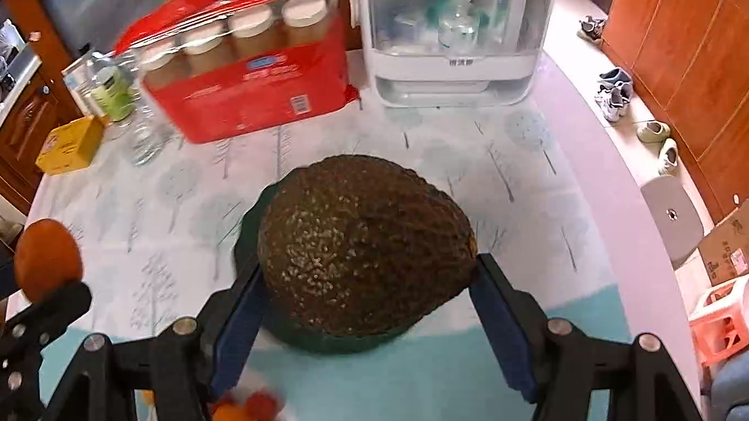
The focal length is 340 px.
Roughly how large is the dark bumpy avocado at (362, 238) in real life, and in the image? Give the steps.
Actual span ~ 5.7 cm
Edges: (334, 156), (394, 329)
Span in the image = sqrt((394 - 334)**2 + (329 - 156)**2) = 183 px
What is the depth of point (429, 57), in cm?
41.2
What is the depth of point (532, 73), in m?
0.439
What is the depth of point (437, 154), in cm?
46.0
